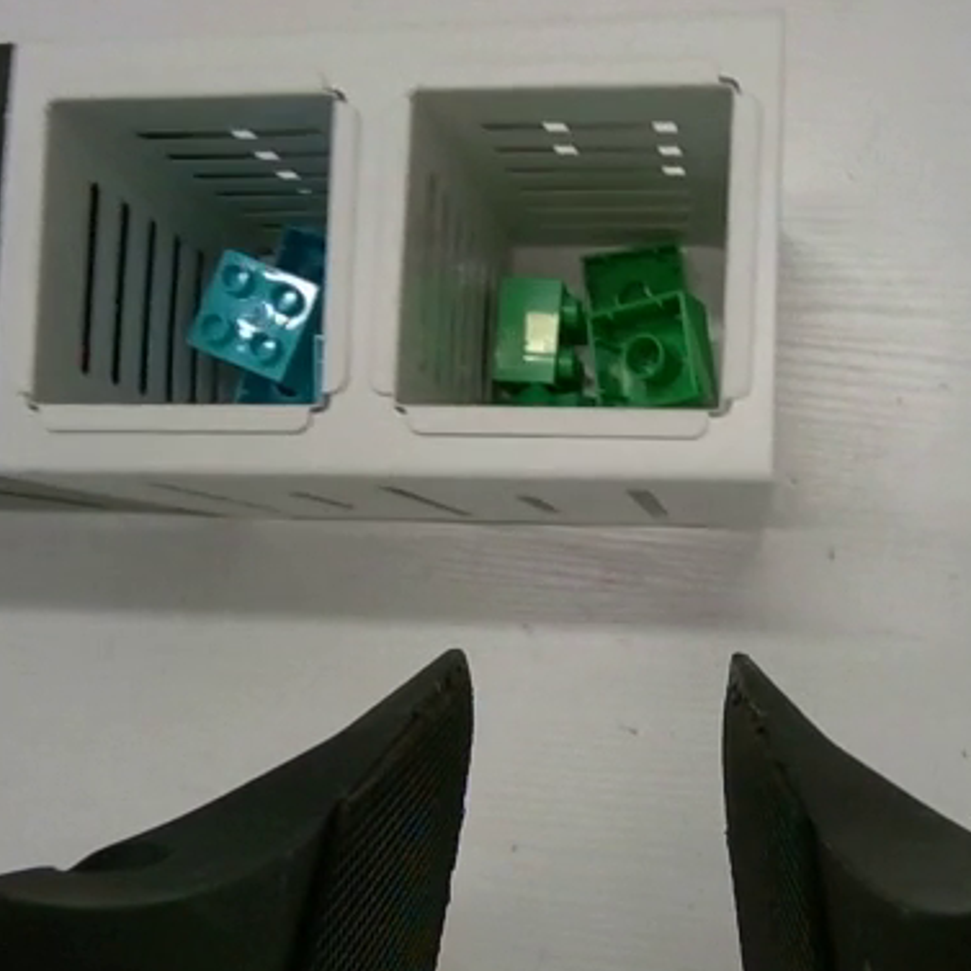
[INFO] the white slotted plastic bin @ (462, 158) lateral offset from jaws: left by 4cm
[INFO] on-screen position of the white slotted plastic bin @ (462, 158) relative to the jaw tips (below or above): above
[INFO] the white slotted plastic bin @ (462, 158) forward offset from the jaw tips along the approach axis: 17cm
